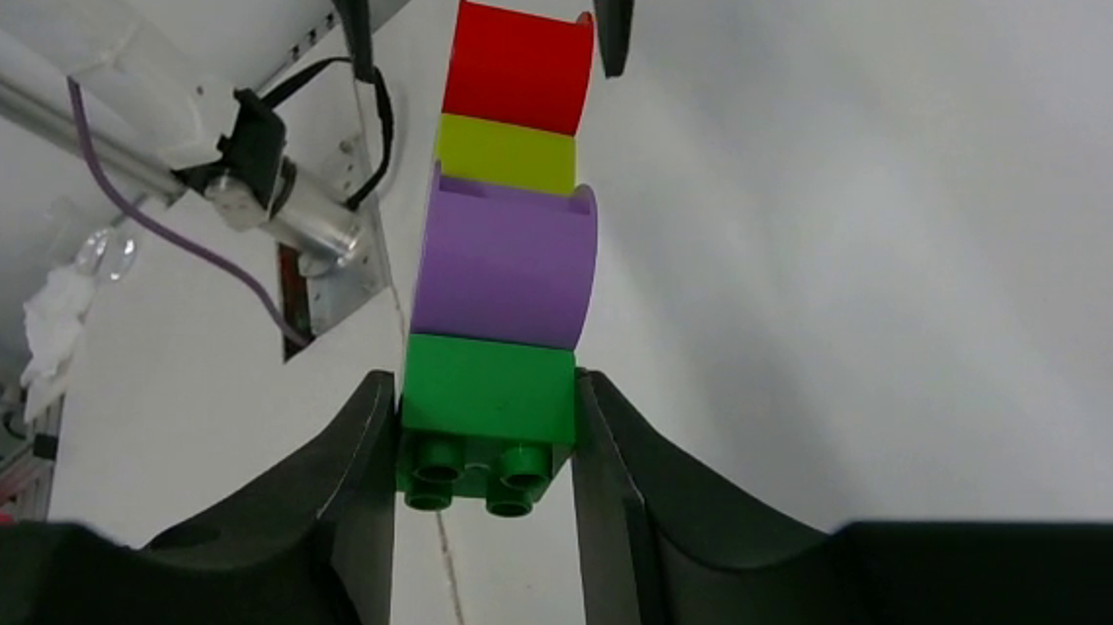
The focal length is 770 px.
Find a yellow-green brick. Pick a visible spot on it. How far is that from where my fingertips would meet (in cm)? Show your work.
Where the fingertips would meet: pixel (488, 392), depth ≈ 14.9 cm
Yellow-green brick: pixel (477, 149), depth ≈ 17.0 cm
Forward = object depth - fingertip depth = 17.0 - 14.9 = 2.1 cm
Right of the fingertips ≈ -0.3 cm
Down from the fingertips ≈ -5.1 cm
Distance = √(forward² + right² + down²) = √(2.1² + (-0.3)² + (-5.1)²) = 5.5 cm
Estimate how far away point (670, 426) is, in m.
0.432
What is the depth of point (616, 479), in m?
0.094
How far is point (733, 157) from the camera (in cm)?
48.1
